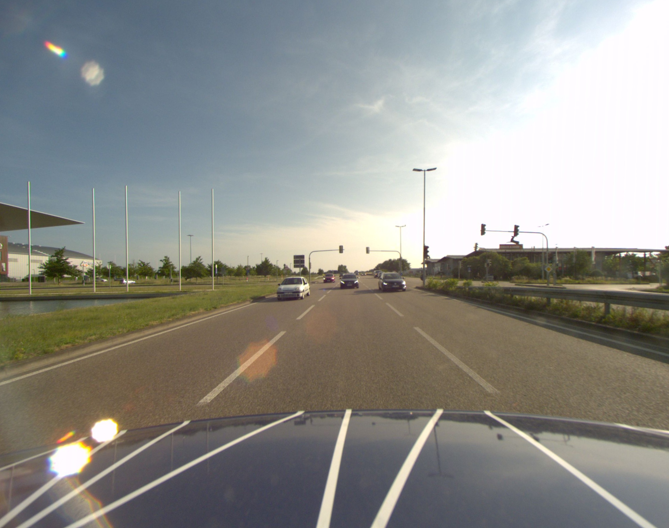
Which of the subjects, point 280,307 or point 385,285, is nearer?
point 280,307

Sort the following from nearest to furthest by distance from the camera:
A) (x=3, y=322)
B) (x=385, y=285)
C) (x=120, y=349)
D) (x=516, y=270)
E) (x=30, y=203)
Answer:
(x=120, y=349) → (x=3, y=322) → (x=385, y=285) → (x=30, y=203) → (x=516, y=270)

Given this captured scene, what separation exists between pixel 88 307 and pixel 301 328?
1607 centimetres

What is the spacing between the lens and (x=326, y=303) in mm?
14586

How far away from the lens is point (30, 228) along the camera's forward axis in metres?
30.6

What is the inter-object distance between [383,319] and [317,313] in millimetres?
3138

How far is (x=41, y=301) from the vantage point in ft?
93.9

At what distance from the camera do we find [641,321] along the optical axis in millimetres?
5564

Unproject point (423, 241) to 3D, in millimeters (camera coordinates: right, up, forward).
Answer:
(7973, 1931, 23390)

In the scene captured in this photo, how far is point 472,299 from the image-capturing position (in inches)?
497

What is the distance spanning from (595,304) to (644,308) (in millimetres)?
1128

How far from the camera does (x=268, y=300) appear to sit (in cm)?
1795

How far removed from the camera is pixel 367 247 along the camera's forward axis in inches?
2149

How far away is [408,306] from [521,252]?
70.1m

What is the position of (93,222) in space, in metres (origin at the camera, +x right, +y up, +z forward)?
(-27.40, 4.63, 32.76)

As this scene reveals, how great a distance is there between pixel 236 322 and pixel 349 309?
4.72 metres

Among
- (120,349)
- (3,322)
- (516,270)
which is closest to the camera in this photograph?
(120,349)

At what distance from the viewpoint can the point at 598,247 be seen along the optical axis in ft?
236

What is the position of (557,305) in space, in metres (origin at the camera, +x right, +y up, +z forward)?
(6.84, -1.26, 7.81)

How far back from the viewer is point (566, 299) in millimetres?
7466

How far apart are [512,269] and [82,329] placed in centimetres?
6751

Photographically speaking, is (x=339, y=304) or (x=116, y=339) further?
(x=339, y=304)

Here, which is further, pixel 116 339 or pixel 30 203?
pixel 30 203
